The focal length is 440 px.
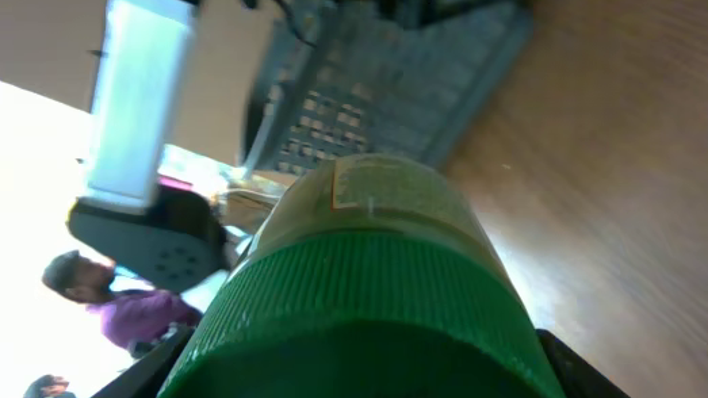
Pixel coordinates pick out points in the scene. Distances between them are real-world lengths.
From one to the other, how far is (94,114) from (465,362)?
381mm

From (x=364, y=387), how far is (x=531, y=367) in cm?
2.6

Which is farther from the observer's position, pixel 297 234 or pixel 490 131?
pixel 490 131

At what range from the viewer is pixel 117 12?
0.317 metres

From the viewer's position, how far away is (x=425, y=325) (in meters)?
0.062

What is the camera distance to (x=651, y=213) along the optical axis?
14.88 inches

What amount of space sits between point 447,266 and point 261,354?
34 mm

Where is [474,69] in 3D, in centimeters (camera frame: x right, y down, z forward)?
(16.8, -18.0, 60.6)

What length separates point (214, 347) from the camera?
2.56 inches

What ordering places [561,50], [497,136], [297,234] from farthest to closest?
1. [497,136]
2. [561,50]
3. [297,234]

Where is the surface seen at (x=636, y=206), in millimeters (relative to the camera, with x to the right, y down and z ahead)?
(255, 7, 392)

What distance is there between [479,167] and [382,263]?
22.22 inches

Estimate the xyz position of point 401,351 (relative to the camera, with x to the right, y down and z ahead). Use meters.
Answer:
(0.007, 0.022, 0.064)

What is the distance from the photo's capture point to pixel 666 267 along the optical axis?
0.354m

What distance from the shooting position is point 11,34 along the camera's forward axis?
77.1 cm

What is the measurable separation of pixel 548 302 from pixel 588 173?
0.138 m

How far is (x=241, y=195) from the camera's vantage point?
2690mm

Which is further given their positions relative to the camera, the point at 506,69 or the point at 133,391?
the point at 506,69

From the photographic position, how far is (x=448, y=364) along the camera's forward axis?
0.064 m

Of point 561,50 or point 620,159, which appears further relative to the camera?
point 561,50

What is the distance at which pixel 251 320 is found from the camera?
6.7 centimetres

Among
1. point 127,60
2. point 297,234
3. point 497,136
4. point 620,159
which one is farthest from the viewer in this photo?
point 497,136
